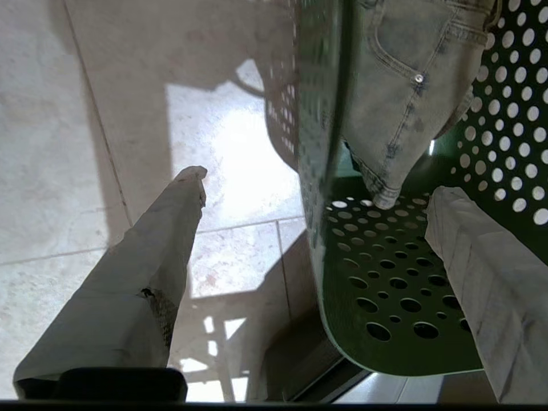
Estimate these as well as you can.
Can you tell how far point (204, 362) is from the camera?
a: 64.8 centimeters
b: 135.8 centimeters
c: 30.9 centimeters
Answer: a
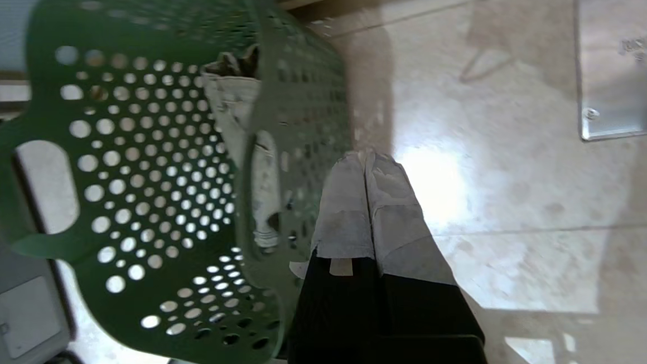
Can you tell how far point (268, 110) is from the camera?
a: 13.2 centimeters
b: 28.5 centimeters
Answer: b
